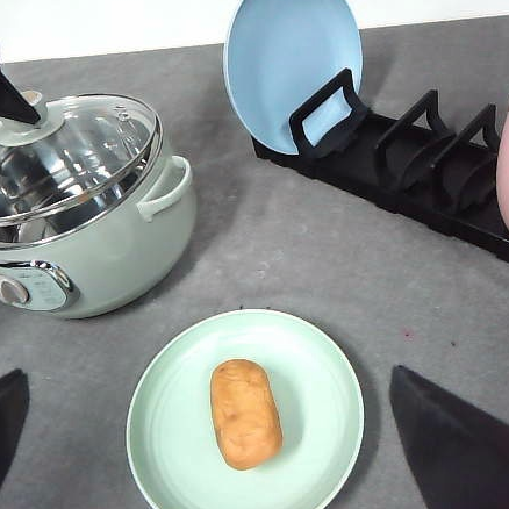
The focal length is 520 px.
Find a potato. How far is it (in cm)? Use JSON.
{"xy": [245, 413], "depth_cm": 40.5}
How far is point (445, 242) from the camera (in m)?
0.521
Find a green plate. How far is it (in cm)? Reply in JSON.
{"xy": [166, 441], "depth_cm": 45.8}
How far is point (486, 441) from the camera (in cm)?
8.9
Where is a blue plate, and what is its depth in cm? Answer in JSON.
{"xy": [287, 57], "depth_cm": 62.2}
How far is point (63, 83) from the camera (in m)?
0.973
